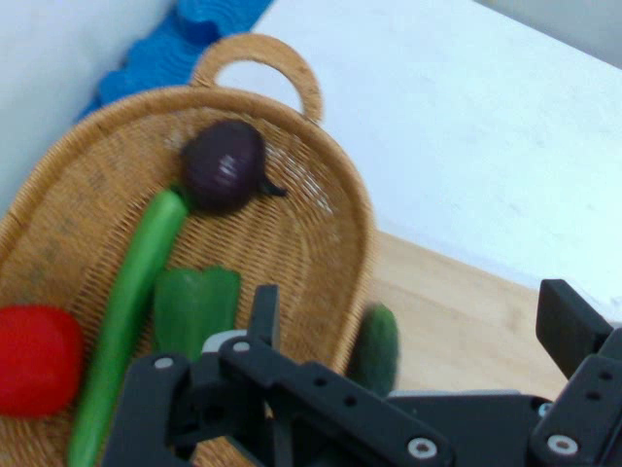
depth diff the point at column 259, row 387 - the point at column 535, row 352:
-0.424 metres.
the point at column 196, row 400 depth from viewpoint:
0.128 metres.
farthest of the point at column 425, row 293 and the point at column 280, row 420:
The point at column 425, row 293.
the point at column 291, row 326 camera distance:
0.475 metres.
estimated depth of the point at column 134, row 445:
0.102 metres.
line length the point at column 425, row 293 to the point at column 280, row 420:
0.450 metres.
